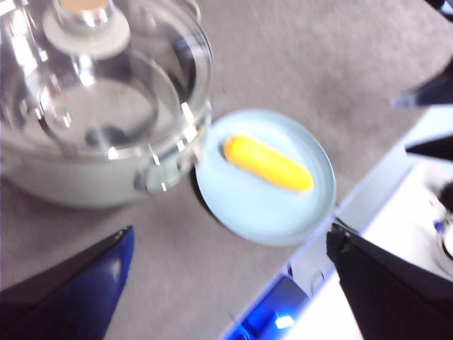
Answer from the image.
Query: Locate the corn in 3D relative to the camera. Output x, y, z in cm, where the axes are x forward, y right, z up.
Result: (42.1, 1.5, 2.6)
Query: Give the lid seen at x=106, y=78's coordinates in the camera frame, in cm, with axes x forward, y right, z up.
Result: (41.6, -16.1, 11.9)
